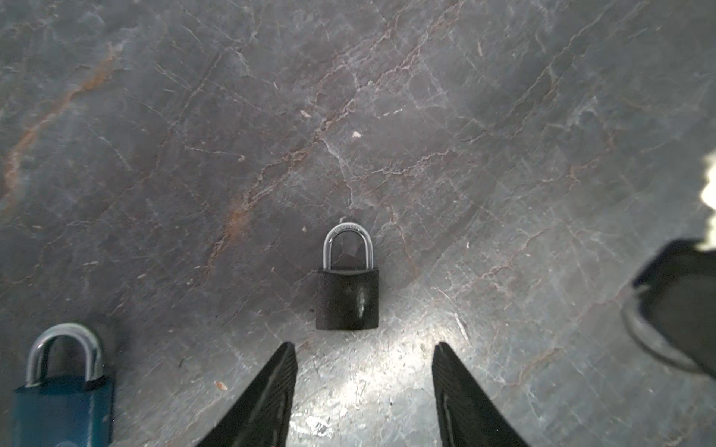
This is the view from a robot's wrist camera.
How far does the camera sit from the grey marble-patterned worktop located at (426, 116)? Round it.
around 14 cm

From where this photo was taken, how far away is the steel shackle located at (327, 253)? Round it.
around 14 cm

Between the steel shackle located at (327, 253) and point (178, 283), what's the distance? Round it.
around 8 cm

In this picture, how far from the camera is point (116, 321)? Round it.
around 13 cm

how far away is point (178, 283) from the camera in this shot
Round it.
around 13 cm

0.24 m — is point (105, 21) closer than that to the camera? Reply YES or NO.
YES

